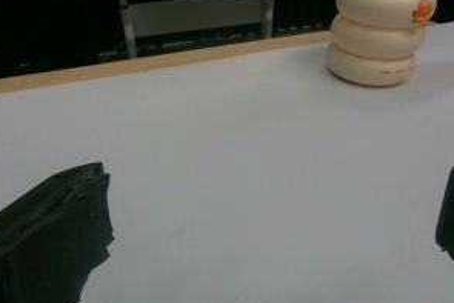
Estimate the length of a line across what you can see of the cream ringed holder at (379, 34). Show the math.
Physical span: about 9.8 cm
Edges: (333, 22), (424, 37)
Apparent span = sqrt((424 - 333)^2 + (37 - 22)^2) = 92 px
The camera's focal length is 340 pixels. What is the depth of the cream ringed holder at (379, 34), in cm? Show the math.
Depth = focal length * physical span / apparent span = 340 * 9.8 / 92 = 36.2 cm
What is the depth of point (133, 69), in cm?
46.2
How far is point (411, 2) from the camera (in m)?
0.325
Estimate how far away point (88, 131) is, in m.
0.302
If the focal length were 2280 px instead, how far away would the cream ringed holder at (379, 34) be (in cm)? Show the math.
Depth = focal length * physical span / apparent span = 2280 * 9.8 / 92 = 242.9 cm
